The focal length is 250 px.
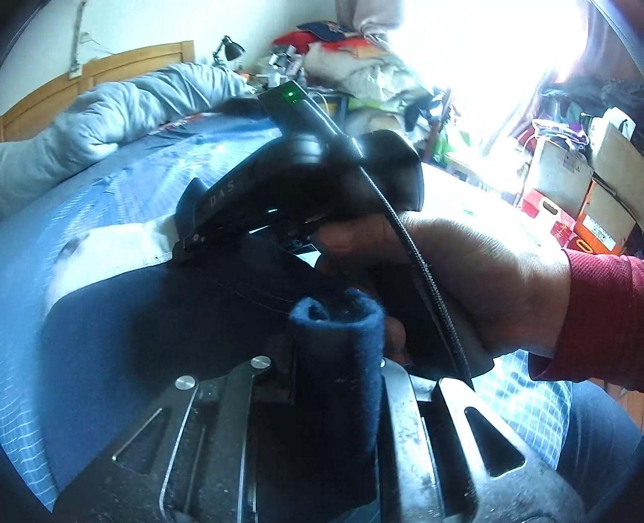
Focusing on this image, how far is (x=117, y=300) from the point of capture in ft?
0.56

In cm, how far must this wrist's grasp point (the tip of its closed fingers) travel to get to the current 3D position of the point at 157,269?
17.4

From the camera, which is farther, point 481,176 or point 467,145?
point 467,145

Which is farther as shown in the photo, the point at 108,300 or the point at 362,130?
the point at 362,130

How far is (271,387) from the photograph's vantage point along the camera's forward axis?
0.07 metres

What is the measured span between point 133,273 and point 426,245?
253mm

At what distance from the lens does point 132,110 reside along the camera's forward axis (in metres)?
0.67

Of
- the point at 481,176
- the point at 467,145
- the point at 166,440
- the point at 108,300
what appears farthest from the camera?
the point at 467,145

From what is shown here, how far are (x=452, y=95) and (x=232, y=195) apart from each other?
1529mm

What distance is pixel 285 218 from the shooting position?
12.8 centimetres

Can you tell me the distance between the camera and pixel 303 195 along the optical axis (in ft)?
0.37

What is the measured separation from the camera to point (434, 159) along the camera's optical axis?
4.099 feet

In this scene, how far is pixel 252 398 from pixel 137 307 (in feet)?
0.57

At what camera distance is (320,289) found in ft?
0.43

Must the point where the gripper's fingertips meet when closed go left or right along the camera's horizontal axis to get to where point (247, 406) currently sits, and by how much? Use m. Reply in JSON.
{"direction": "left", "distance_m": 0.019}

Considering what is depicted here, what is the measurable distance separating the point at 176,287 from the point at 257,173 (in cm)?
14.7

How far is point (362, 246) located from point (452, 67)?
64.15 inches

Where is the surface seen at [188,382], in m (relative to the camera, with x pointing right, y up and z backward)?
(-0.042, -0.040, -0.065)

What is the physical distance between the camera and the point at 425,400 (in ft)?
0.22

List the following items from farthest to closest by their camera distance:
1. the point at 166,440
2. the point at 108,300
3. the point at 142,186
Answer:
the point at 142,186 > the point at 108,300 > the point at 166,440

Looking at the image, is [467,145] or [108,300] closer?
[108,300]

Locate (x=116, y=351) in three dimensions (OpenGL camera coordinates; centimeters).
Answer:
(-15.7, -7.2, -13.7)

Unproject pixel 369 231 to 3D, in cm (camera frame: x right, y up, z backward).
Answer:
(2.5, 1.3, -11.5)

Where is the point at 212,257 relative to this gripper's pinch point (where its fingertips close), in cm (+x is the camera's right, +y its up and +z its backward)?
(-7.8, 3.6, -4.4)

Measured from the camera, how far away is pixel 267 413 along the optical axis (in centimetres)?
6.4

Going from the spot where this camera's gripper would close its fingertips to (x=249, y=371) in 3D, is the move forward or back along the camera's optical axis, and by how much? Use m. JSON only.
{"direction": "back", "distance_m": 0.056}

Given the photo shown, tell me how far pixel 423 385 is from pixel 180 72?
134.1cm
